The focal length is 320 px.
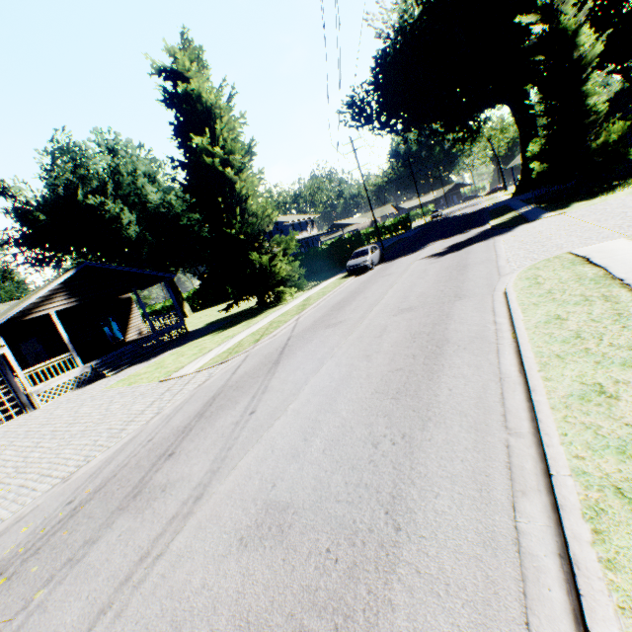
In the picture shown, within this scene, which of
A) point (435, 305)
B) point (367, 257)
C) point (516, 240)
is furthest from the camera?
point (367, 257)

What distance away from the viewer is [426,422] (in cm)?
475

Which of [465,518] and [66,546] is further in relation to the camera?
[66,546]

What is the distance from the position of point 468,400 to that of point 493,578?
8.60 ft

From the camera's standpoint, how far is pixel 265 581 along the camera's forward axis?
323cm

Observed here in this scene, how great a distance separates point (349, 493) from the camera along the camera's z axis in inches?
155

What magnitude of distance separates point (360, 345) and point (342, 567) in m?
6.07

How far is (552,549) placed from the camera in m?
2.64

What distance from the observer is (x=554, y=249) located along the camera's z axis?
11.2 metres

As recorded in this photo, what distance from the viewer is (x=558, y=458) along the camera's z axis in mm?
3291

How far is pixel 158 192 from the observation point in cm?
3650

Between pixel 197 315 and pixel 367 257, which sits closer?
pixel 367 257

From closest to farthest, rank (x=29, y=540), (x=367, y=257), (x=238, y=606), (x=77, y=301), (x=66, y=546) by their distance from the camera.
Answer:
(x=238, y=606) → (x=66, y=546) → (x=29, y=540) → (x=77, y=301) → (x=367, y=257)

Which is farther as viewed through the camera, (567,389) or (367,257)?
(367,257)

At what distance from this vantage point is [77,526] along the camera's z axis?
5.23 meters

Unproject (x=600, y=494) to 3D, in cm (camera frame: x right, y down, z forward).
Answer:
(254, 159, 281)

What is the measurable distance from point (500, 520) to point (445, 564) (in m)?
0.68

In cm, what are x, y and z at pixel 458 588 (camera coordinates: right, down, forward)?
(118, 225, 261)

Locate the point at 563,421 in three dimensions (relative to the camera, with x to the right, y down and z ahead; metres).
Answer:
(2.92, 1.24, 3.74)

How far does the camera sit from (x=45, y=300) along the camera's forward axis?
56.9 feet

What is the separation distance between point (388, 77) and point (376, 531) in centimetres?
5162

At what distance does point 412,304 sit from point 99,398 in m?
13.7

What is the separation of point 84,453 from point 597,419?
10.4m
